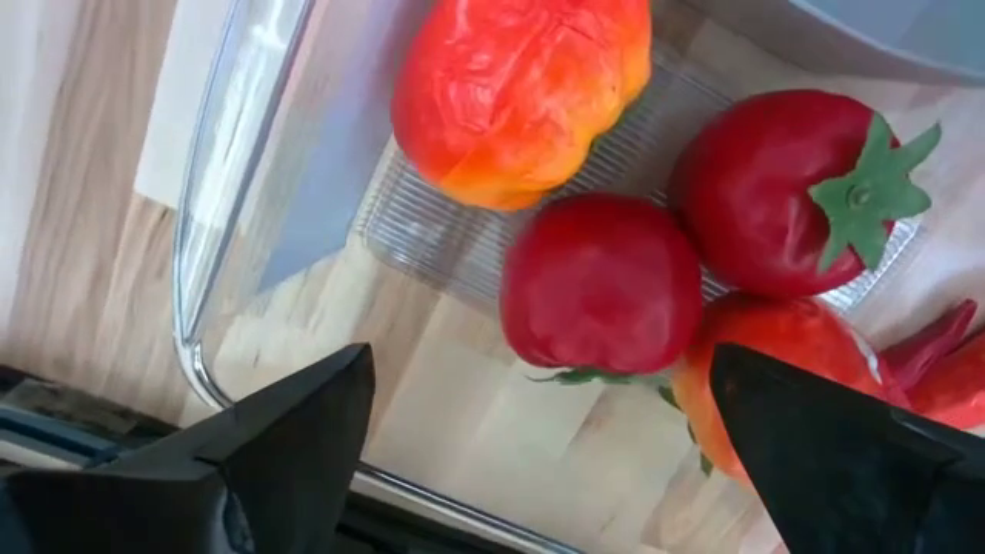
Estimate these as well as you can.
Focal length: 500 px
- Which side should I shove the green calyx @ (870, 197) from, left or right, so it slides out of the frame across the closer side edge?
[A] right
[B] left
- [B] left
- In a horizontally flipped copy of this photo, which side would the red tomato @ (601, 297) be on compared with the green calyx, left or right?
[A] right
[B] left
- [A] right
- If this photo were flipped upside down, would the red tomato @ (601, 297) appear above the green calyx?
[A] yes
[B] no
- [A] yes
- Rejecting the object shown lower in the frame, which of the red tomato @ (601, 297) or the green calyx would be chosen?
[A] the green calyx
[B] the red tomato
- [A] the green calyx
